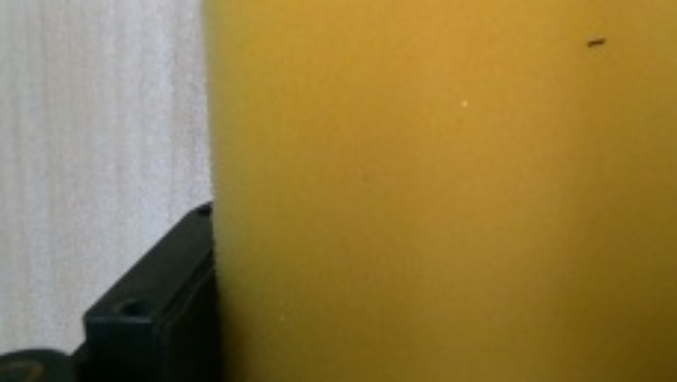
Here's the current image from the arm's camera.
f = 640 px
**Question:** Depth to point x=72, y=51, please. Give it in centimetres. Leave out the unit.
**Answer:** 11.7

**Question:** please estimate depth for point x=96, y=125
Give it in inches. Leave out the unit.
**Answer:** 4.6

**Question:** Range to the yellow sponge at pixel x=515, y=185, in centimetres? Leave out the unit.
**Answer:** 5.8

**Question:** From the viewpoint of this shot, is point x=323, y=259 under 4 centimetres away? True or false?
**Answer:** false

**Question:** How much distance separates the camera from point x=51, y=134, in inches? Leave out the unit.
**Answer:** 4.7

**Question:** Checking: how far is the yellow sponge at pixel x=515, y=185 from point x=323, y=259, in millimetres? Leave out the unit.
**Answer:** 20

